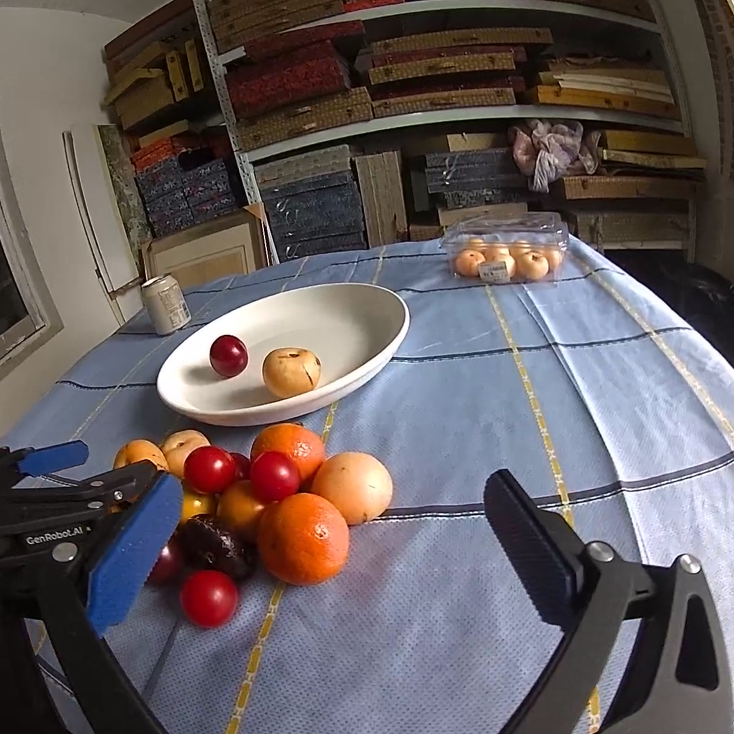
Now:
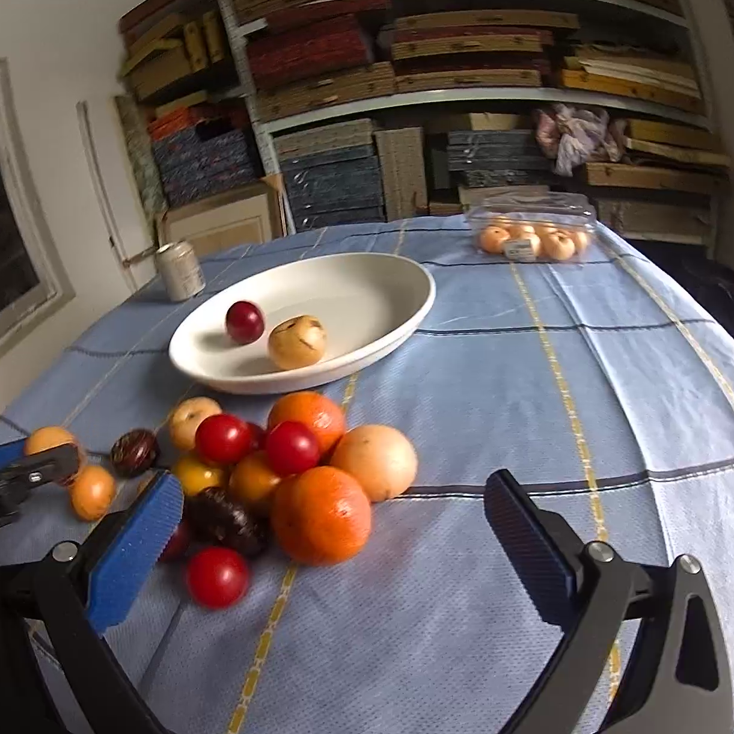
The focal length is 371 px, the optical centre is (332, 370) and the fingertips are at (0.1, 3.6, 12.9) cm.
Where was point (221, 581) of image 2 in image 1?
[212, 601]
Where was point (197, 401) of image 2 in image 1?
[185, 433]
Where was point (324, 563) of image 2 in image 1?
[307, 583]
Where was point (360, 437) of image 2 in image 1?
[338, 465]
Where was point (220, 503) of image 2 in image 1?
[208, 529]
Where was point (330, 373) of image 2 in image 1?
[311, 403]
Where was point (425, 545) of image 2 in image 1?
[403, 563]
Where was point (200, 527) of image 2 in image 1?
[191, 552]
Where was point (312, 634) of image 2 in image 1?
[299, 648]
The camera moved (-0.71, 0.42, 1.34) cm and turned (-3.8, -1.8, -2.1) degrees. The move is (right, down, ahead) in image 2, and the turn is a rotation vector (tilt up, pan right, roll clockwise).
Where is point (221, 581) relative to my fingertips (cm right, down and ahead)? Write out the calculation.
In image 1: (212, 601)
Lens distortion: too large to triangulate
Depth ≈ 14.6 cm
Right of the camera ≈ -5.1 cm
Down from the camera ≈ 9.8 cm
Offset = (right, down, depth) - fingertips = (-5.1, 9.8, 14.6) - (0.1, 3.6, 12.9) = (-5.2, 6.2, 1.7) cm
Between the fingers? no
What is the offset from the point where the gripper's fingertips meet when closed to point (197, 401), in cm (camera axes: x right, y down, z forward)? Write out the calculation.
In image 1: (185, 433)
Lens distortion: small
With the camera's turn undone = (185, 433) rotated by (3.8, 1.8, 2.1) degrees = (198, 402)
Shift in x = 198 - 197 = 1 px, too small to triangulate
Depth ≈ 25.5 cm
Right of the camera ≈ -9.7 cm
Down from the camera ≈ 2.2 cm
Offset = (right, down, depth) - fingertips = (-9.7, 2.2, 25.5) - (0.1, 3.6, 12.9) = (-9.8, -1.4, 12.6) cm
Between the fingers? no
